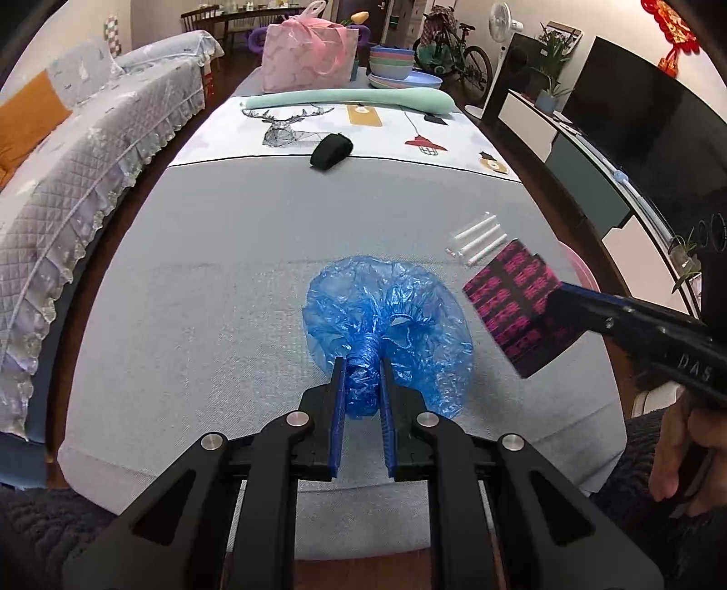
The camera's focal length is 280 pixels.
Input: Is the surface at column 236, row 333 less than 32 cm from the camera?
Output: Yes
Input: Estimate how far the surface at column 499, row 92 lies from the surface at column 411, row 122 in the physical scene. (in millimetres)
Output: 1738 mm
